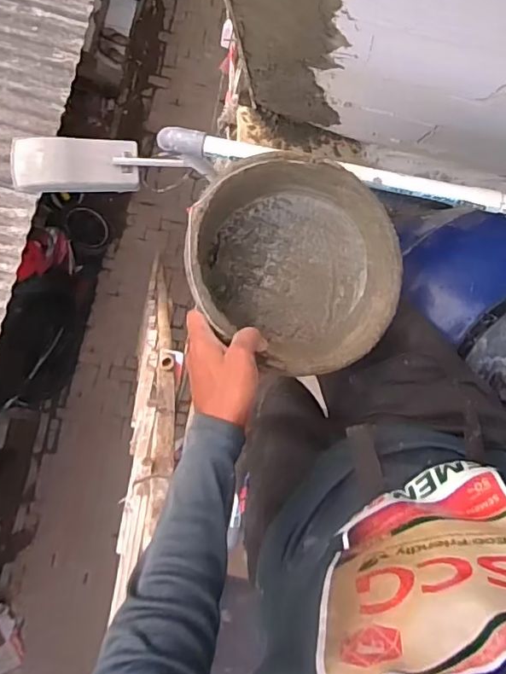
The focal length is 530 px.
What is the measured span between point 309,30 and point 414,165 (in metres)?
0.742

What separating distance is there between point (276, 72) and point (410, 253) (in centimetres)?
40.0

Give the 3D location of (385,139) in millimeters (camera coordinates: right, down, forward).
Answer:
(316, -473, 1159)

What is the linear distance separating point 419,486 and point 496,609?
188mm

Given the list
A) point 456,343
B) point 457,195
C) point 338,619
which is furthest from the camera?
point 456,343

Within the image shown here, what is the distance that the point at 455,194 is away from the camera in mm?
643

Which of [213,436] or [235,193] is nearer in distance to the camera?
[213,436]

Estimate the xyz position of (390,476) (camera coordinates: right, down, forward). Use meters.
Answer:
(0.142, 0.130, 0.571)

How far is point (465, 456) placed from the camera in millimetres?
544

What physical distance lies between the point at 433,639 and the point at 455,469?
191mm

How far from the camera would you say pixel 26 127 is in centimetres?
212.5

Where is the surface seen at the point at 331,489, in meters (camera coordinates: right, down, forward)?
(0.084, 0.142, 0.585)

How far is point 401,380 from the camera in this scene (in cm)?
63.4

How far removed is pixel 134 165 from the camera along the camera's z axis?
140.6 cm

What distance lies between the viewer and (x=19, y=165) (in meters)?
1.327

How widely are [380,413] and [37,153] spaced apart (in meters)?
1.121

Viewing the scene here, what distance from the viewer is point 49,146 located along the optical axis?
132.0 centimetres

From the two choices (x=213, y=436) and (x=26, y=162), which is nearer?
(x=213, y=436)

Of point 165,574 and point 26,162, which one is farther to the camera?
point 26,162

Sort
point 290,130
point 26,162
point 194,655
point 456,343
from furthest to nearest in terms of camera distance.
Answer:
point 26,162 → point 290,130 → point 456,343 → point 194,655

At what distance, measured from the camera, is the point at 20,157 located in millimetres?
1322

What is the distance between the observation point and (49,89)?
2109mm

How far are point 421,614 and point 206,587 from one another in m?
0.226
